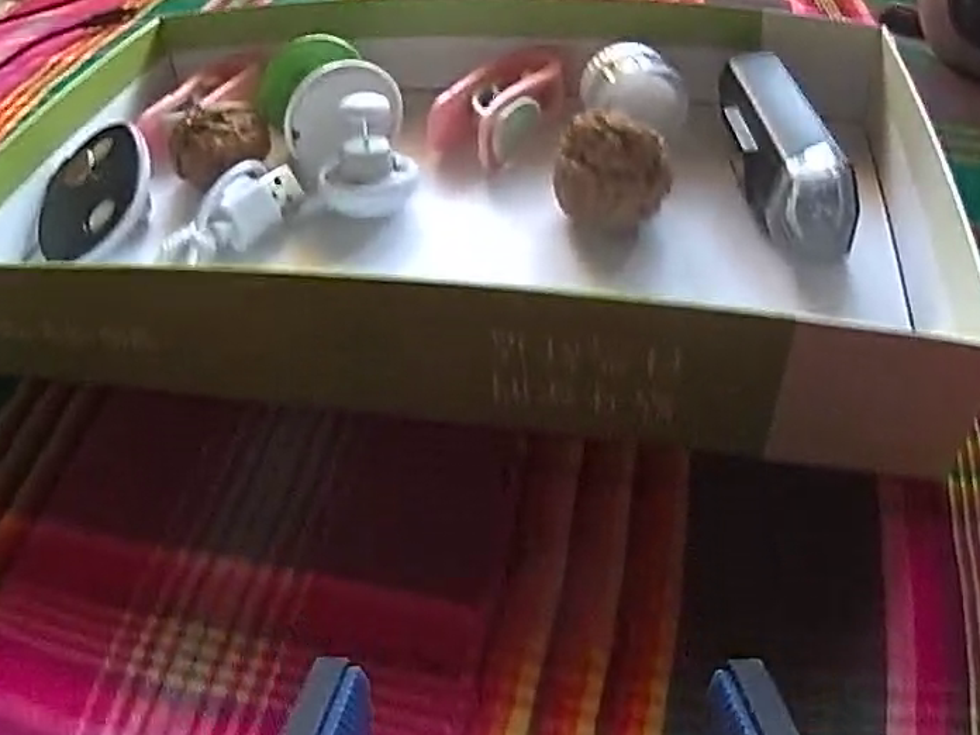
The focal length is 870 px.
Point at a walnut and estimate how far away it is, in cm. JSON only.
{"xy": [610, 176], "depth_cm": 19.0}
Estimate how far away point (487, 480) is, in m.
0.162
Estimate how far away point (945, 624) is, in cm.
13.6
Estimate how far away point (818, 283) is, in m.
0.192
